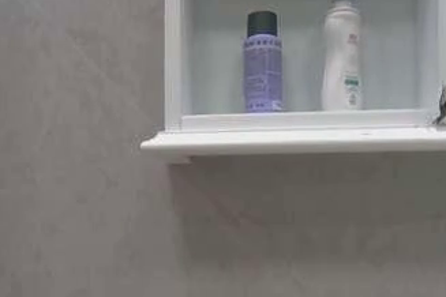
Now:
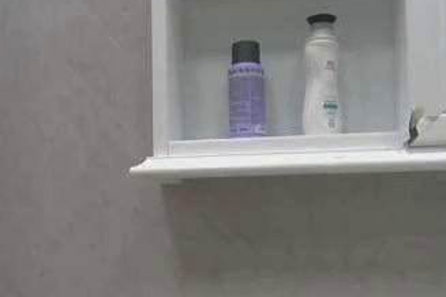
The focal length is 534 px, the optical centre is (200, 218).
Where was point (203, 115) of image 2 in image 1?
[215, 90]
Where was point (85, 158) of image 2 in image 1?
[85, 136]
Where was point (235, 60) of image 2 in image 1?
[251, 32]
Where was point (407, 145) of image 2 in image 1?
[436, 122]
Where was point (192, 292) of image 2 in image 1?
[200, 278]
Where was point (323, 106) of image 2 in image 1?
[345, 82]
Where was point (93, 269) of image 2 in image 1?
[93, 253]
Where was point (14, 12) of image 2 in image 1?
out of view
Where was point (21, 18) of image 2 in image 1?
out of view
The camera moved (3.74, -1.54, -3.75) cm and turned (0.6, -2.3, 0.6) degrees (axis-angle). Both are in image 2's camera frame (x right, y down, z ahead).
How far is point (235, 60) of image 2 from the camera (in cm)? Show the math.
Match in image 1: (251, 32)
Lens distortion: small
Corrected for the turn = (251, 32) rotated by (-0.6, 2.3, -0.6) degrees = (271, 37)
Shift in x = 271 - 235 = 36 px
Pixels from centre = 271 - 200 = 71 px
Depth = (focal length * move right - pixels from centre * move ahead) / shift = (534 * 3.74 - 71 * (-3.75)) / 36 = (1997.16 - (-266.25)) / 36 = 2263.41 / 36 = 62.9 cm
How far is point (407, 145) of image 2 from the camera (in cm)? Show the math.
Match in image 1: (436, 122)
Lens distortion: small
Corrected for the turn = (436, 122) rotated by (-0.6, 2.3, -0.6) degrees = (461, 123)
Shift in x = 461 - 407 = 54 px
Pixels from centre = 461 - 200 = 261 px
Depth = (focal length * move right - pixels from centre * move ahead) / shift = (534 * 3.74 - 261 * (-3.75)) / 54 = (1997.16 - (-978.75)) / 54 = 2975.91 / 54 = 55.1 cm
